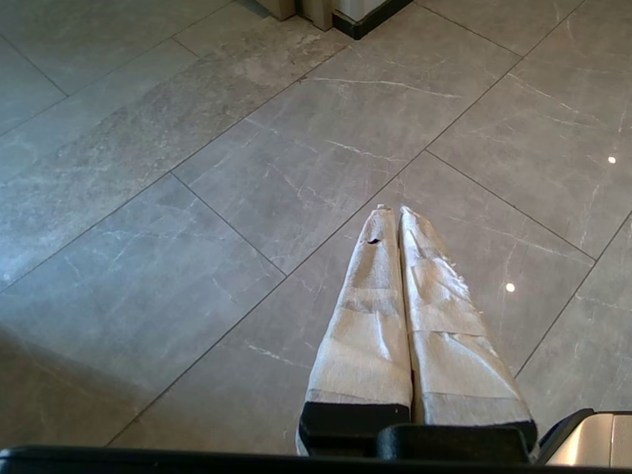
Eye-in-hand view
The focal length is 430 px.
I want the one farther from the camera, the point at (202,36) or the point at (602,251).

The point at (202,36).

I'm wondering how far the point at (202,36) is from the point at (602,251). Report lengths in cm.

111.9 cm.

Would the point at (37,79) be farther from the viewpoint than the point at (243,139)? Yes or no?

Yes.

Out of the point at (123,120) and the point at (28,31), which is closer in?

The point at (123,120).

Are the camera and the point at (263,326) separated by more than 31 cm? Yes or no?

Yes.

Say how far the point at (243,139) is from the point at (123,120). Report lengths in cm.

30.2 cm.

